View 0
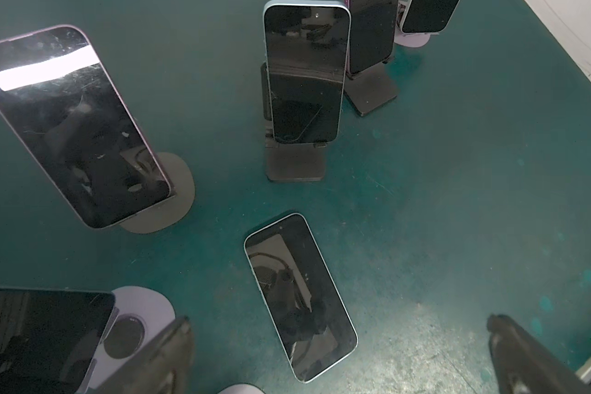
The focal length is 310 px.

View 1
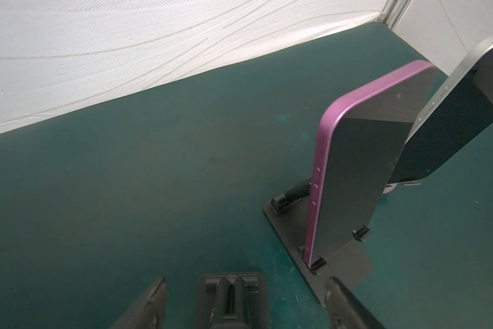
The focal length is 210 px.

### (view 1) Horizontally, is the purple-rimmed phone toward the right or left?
Right.

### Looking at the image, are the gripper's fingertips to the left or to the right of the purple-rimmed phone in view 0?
Right.

